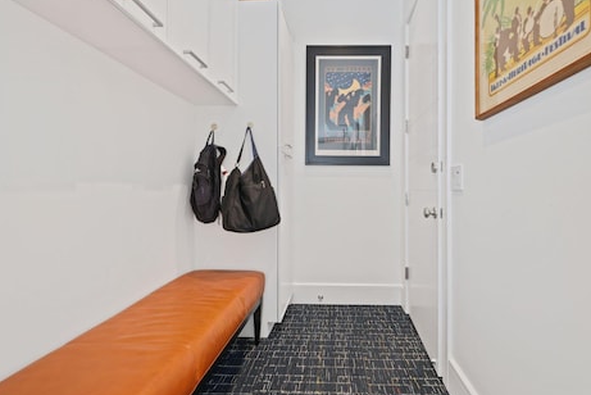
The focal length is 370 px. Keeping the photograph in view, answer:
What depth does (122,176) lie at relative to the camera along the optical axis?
1720 millimetres

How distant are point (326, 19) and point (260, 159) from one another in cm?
145

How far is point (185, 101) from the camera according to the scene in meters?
2.30

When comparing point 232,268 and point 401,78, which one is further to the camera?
point 401,78

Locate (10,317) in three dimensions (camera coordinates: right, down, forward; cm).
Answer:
(-85, 36, 121)

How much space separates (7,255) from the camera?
1.19 metres

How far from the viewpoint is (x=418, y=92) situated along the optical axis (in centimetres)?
235

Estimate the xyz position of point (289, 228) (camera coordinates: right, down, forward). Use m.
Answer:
(-0.04, 0.22, 2.73)

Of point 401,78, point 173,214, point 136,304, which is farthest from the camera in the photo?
point 401,78

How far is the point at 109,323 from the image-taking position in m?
1.55

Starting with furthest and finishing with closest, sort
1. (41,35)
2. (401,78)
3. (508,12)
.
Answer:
(401,78), (41,35), (508,12)

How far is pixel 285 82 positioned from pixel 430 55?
0.98 meters

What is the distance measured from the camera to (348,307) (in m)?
2.95

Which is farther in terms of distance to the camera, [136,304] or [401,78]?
[401,78]

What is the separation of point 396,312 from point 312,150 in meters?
1.42

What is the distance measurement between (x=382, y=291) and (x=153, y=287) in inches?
68.7

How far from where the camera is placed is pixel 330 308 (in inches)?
115

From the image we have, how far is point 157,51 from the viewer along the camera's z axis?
5.06 ft

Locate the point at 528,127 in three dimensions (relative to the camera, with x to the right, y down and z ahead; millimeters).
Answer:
(676, -202, 1013)

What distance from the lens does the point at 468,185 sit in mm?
1487

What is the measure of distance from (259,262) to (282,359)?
59cm

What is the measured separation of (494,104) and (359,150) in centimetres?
178

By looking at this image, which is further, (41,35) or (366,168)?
(366,168)
